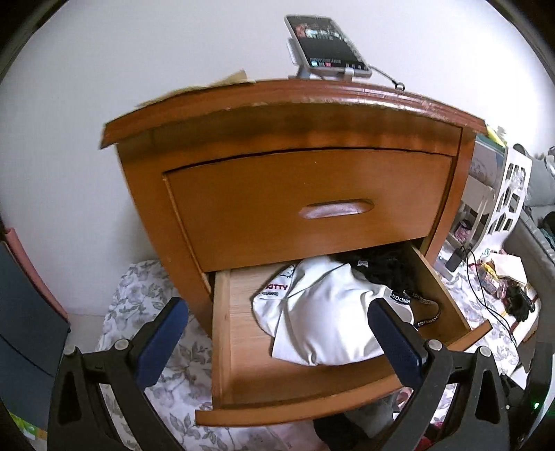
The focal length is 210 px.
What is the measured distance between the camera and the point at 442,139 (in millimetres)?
196

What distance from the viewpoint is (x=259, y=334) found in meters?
0.308

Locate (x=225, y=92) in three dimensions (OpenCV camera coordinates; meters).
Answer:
(-0.039, -0.113, 0.133)

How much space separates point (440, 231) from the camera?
0.295 meters

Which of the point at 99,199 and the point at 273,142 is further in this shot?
the point at 99,199

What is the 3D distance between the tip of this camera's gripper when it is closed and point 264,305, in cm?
22.5

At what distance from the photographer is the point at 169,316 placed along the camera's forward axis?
0.280 ft

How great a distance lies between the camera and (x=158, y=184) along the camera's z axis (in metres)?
0.192

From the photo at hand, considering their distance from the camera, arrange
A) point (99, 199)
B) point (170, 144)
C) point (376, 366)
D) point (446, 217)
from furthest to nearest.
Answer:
point (99, 199), point (446, 217), point (376, 366), point (170, 144)

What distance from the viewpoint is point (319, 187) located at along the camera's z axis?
0.755ft

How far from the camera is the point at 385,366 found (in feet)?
0.795

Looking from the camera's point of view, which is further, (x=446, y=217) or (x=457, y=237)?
(x=457, y=237)

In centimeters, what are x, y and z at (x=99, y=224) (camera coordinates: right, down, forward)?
(-68.5, -5.5, 61.3)

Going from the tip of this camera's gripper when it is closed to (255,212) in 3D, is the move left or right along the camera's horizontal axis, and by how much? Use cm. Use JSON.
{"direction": "left", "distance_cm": 2.3}

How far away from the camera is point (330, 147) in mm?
203

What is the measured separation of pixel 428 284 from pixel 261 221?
1.000 ft

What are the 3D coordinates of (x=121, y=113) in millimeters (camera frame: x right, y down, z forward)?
(-450, -363, 413)

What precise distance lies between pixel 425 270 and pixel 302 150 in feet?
0.968

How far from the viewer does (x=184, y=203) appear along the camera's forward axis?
8.51 inches

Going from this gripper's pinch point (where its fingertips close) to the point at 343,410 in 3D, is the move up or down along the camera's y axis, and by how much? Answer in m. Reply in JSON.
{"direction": "down", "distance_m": 0.123}

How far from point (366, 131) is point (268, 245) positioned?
18.0 centimetres

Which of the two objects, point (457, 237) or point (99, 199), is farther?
point (457, 237)

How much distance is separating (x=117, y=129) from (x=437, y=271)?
0.835 meters

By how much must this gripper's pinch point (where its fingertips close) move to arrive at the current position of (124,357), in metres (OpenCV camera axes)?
(-0.056, 0.009, -0.077)

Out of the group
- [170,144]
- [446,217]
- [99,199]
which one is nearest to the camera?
[170,144]

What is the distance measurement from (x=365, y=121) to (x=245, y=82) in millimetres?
127

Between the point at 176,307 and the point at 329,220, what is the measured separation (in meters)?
0.210
